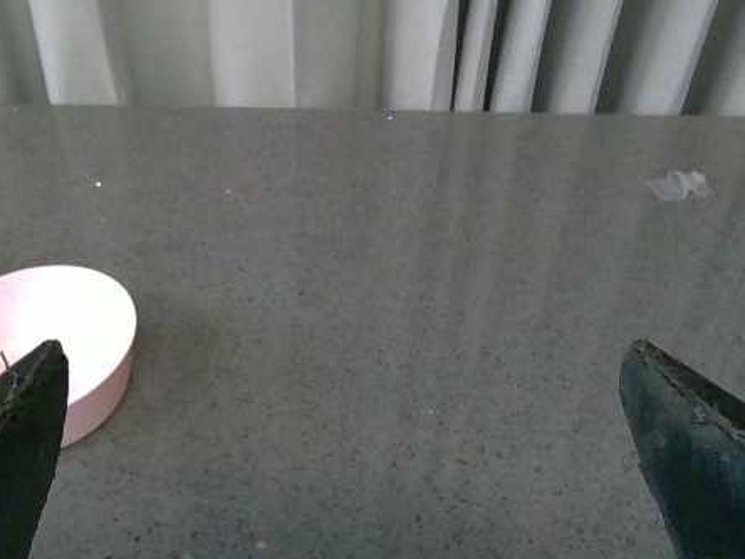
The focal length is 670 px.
Looking down the gripper's axis, the fingertips are behind the bowl at [78, 306] by 26.3cm.
The lateral offset of the bowl at [78, 306] from the gripper fingertips is 14.4cm to the left.
